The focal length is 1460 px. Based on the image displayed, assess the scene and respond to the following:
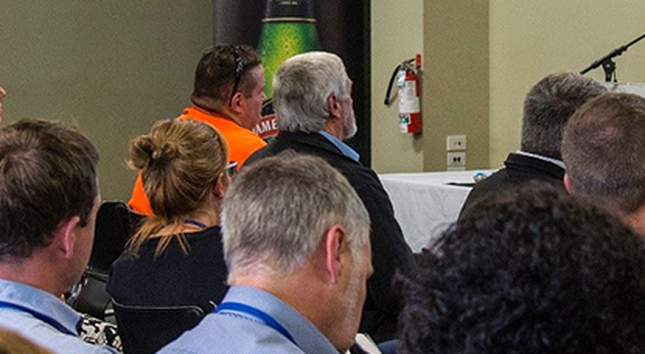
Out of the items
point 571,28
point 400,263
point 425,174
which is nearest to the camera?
point 400,263

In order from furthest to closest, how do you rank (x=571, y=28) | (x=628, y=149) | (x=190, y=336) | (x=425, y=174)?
(x=571, y=28), (x=425, y=174), (x=628, y=149), (x=190, y=336)

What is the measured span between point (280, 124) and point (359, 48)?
395 centimetres

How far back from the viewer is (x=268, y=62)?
8.28 m

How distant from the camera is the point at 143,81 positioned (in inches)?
364

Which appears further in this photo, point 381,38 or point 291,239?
point 381,38

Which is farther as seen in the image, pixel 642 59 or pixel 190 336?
pixel 642 59

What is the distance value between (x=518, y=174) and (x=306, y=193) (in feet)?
6.45

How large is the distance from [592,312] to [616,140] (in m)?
1.60

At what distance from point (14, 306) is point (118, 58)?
6.97 m

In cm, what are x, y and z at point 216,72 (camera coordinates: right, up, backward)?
(-40, 40, -557)

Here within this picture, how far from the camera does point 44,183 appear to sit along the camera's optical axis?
2.36 metres

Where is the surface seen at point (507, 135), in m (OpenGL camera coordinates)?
(1.05, 0.23, -8.53)

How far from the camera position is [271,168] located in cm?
222

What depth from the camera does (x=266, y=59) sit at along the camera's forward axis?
8300mm

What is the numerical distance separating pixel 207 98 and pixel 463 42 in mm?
3122

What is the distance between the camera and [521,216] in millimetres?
1545

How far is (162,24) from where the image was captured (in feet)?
30.5

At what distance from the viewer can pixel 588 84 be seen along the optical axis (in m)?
4.10

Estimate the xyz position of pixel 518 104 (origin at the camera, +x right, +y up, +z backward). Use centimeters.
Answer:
(110, 40, -844)

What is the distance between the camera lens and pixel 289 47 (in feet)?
27.4

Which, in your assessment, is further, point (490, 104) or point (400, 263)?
point (490, 104)

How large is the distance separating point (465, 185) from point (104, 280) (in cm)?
168
